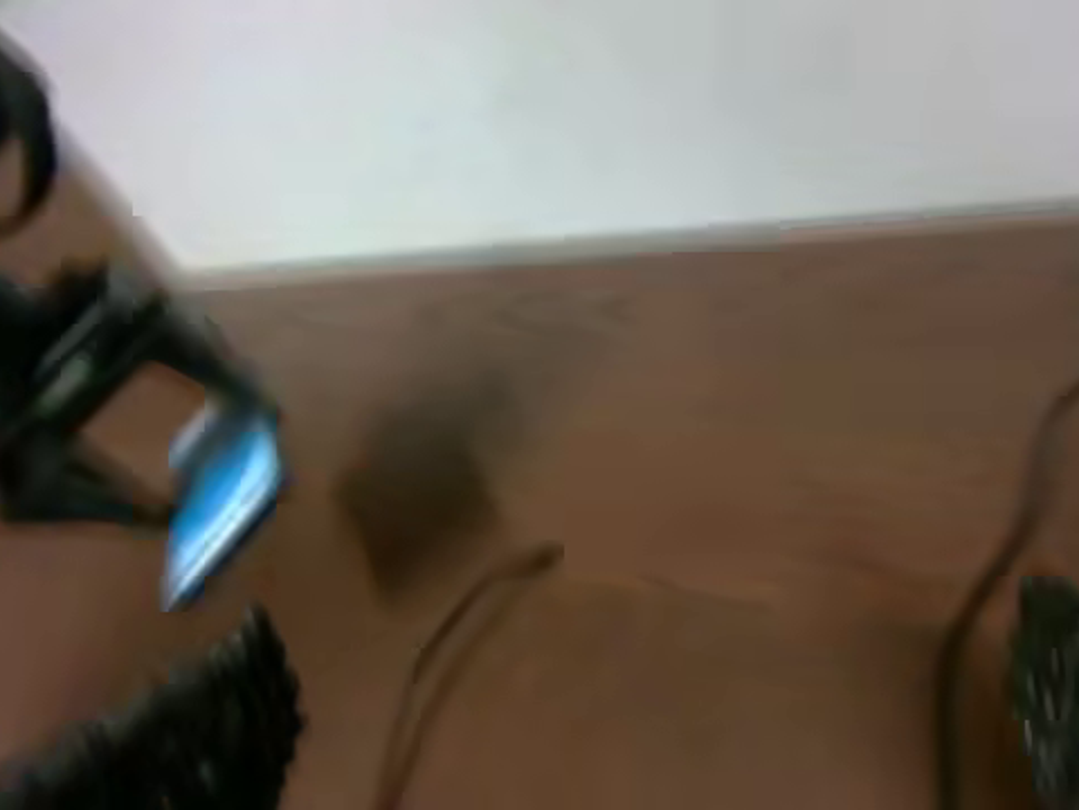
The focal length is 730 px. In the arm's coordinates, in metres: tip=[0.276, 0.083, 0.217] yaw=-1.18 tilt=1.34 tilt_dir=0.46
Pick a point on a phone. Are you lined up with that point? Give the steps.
Phone: pixel (223, 500)
Going straight down, the gripper lands: below the image
Offset right in the image: about -0.234 m
Offset up in the image: about 0.188 m
Image right, in the arm's axes = (cos(yaw), sin(yaw)) = (cos(-1.18), sin(-1.18)) = (0.381, -0.925)
Image up, in the arm's axes = (-sin(yaw), cos(yaw)) = (0.925, 0.381)
Move = offset right * image right + offset up * image up = -0.234 * (0.381, -0.925) + 0.188 * (0.925, 0.381) = (0.085, 0.288) m
New position = tip + move = (0.276, 0.083) + (0.085, 0.288) = (0.361, 0.371) m
Distance to move = sqrt(0.085^2 + 0.288^2) = 0.300 m
Lined up (within 0.02 m)? 0.300 >= 0.02, so no
